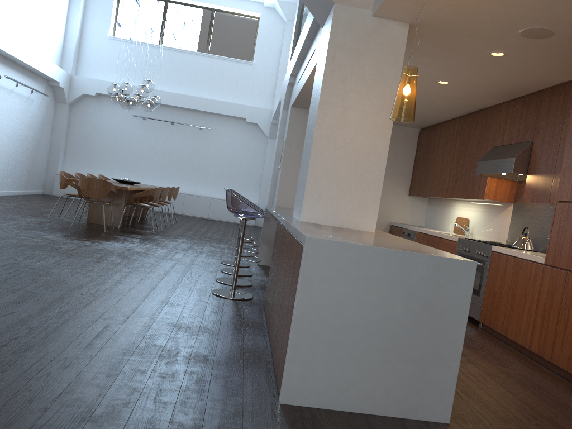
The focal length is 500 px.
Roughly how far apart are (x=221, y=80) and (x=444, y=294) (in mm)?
12707

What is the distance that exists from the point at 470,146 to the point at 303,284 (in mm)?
4729

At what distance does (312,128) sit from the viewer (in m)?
3.96

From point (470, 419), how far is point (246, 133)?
40.5 ft

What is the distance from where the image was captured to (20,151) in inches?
471

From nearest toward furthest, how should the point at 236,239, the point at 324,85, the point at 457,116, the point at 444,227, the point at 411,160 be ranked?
1. the point at 324,85
2. the point at 457,116
3. the point at 444,227
4. the point at 411,160
5. the point at 236,239

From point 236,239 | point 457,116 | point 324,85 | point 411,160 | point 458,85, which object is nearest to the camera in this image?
point 324,85

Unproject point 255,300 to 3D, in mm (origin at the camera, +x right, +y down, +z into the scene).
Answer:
(-290, 823, 4725)

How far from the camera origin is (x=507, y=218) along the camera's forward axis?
5.95m

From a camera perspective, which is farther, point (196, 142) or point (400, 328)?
point (196, 142)

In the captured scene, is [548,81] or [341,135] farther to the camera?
[548,81]

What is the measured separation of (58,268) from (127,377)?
264cm

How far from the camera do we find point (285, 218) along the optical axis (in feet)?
12.9

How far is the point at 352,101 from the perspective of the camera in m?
3.83

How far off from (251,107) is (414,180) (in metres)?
6.96

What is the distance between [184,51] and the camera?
14068 mm

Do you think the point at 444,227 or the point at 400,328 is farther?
the point at 444,227

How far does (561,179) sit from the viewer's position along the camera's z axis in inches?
162

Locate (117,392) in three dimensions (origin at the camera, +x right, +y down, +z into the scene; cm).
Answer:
(-80, 84, 235)

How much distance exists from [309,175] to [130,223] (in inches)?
264

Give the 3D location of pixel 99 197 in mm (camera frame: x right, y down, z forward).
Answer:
(-2952, -270, 7850)

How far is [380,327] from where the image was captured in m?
2.53

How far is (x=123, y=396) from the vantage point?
7.58ft
